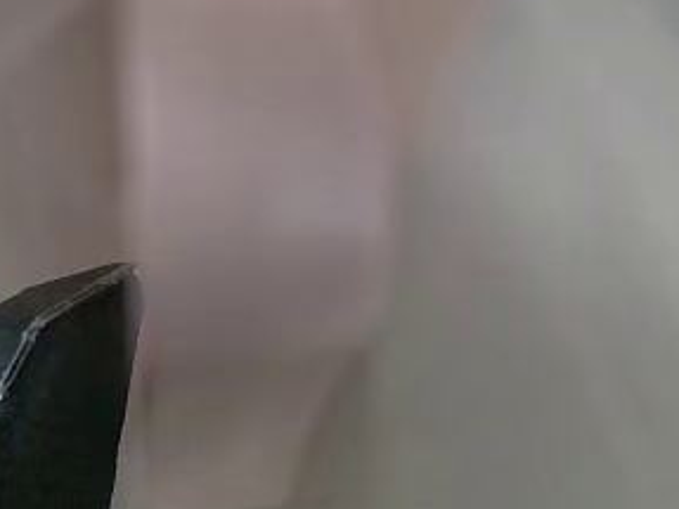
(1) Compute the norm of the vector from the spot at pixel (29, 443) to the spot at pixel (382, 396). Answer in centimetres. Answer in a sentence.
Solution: They're about 7.6 centimeters apart.
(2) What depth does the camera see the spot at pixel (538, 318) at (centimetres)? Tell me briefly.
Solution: 15.7 centimeters.
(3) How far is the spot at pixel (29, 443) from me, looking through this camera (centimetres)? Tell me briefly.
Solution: Close to 7.2 centimeters.
